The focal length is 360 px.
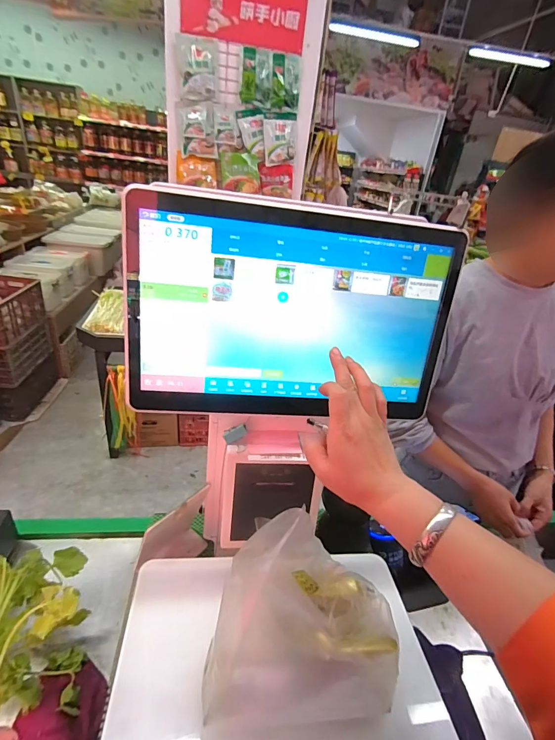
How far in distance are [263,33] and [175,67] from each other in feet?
1.580

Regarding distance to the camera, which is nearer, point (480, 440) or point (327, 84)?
point (480, 440)

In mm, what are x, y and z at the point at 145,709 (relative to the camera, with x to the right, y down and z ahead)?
(-137, 353, 379)

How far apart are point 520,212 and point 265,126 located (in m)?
1.766

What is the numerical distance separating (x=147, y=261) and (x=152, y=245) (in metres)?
0.017

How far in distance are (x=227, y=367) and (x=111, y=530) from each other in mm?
637

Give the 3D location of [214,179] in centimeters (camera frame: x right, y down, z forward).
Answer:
(-36.6, -110.5, 211.6)

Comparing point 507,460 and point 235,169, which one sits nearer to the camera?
point 507,460

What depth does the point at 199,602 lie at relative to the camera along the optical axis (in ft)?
1.525

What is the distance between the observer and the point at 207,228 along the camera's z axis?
0.373 m

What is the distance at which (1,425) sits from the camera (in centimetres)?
215.1

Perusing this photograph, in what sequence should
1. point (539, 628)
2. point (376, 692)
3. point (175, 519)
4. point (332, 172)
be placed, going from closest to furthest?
point (539, 628), point (376, 692), point (175, 519), point (332, 172)

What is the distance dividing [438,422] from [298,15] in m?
2.170

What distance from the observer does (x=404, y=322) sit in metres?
0.440

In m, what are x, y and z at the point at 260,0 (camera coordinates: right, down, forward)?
(-0.082, -1.821, 1.796)

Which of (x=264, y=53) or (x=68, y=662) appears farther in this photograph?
(x=264, y=53)

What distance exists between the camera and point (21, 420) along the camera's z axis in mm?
2341

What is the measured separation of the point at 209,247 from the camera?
0.379m

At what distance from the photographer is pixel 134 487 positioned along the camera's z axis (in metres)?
1.911

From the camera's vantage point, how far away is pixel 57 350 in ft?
8.257

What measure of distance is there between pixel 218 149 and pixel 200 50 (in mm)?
436

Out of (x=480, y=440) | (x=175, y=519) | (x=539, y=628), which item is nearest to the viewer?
(x=539, y=628)

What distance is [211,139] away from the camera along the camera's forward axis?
2043mm
